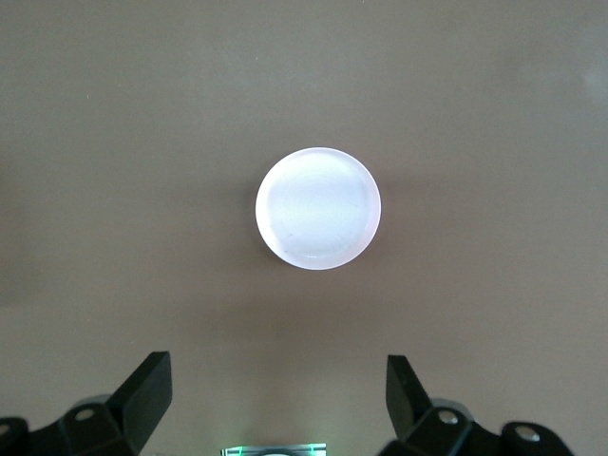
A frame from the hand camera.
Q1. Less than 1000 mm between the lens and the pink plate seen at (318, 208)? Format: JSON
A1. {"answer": true}

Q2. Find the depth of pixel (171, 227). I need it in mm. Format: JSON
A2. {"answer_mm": 560}

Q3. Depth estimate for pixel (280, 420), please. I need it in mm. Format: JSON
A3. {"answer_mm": 656}

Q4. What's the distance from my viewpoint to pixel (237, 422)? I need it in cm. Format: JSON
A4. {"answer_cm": 65.4}

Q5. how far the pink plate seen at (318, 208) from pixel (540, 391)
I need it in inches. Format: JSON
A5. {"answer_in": 20.7}

